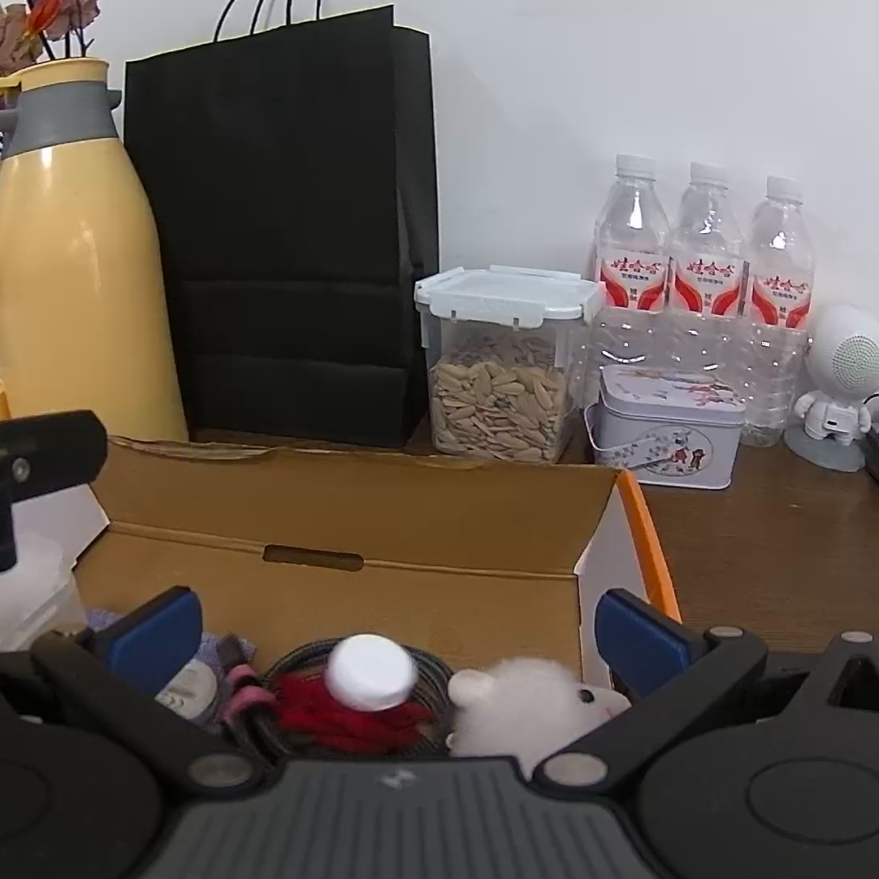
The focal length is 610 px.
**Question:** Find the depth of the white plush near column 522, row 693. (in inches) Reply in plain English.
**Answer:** From where the picture was taken, the white plush near column 522, row 693 is about 7.4 inches away.

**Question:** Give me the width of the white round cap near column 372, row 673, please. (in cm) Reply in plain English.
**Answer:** A gripper closing on the white round cap near column 372, row 673 needs an opening of about 3.1 centimetres.

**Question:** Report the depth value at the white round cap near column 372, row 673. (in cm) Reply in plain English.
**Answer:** Measured from the camera, the white round cap near column 372, row 673 is 20.3 centimetres away.

